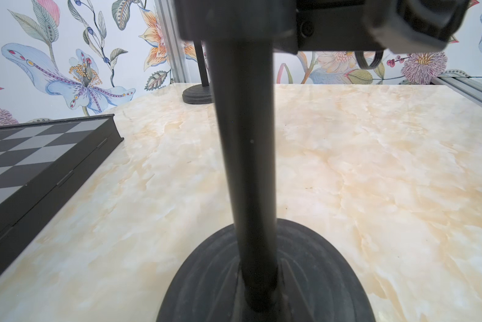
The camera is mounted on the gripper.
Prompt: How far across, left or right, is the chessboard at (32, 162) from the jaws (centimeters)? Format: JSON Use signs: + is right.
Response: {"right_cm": -22.0}

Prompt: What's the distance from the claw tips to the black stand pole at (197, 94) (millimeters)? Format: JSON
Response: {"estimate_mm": 428}

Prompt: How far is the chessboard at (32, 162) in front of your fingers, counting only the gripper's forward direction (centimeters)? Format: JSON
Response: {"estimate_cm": 11.3}

